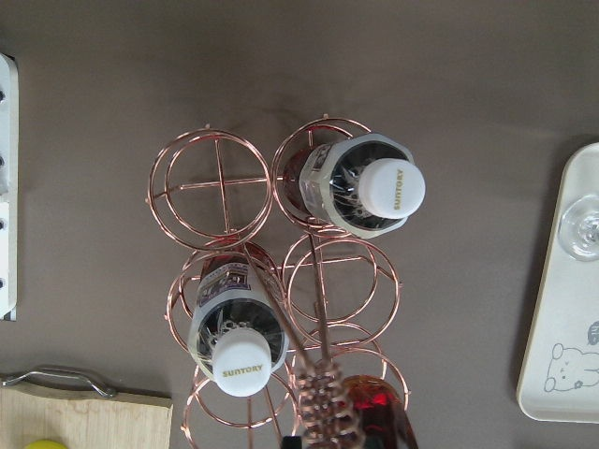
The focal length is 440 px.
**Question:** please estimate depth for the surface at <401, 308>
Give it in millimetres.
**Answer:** 457 mm

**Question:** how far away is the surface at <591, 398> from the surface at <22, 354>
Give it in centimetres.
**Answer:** 62.1 cm

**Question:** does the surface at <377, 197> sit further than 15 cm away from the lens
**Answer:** yes

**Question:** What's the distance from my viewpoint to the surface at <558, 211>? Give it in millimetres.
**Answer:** 436 mm

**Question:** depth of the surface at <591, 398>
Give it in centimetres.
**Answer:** 48.8 cm

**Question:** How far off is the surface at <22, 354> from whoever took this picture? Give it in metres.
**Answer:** 0.450 m

